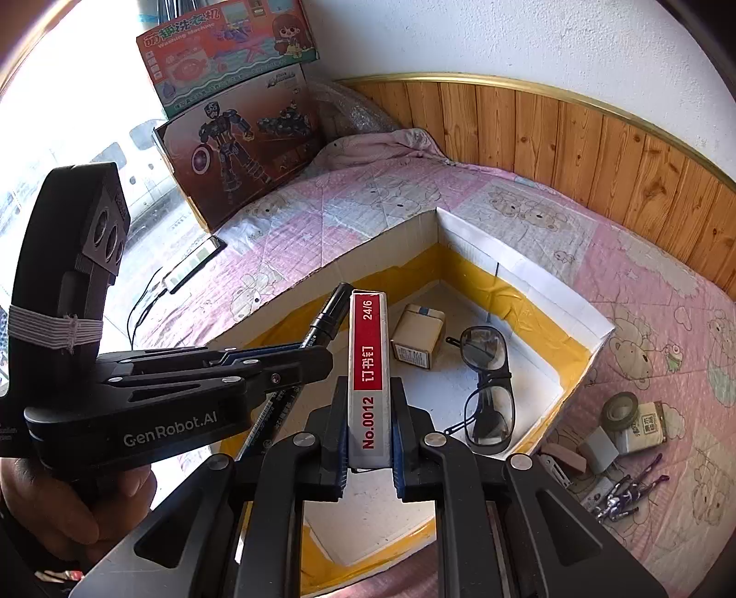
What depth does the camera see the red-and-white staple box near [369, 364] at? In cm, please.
around 9.9 centimeters
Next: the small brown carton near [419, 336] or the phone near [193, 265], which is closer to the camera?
the small brown carton
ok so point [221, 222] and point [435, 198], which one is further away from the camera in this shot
point [221, 222]
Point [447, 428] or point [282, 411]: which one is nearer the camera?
point [282, 411]
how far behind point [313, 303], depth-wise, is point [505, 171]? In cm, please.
around 24.9 centimeters
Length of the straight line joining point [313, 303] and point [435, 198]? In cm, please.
around 37.5 centimeters
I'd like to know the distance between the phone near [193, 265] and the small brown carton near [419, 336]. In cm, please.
around 55.1 centimeters
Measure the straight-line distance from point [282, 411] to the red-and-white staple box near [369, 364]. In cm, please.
around 7.0 centimeters
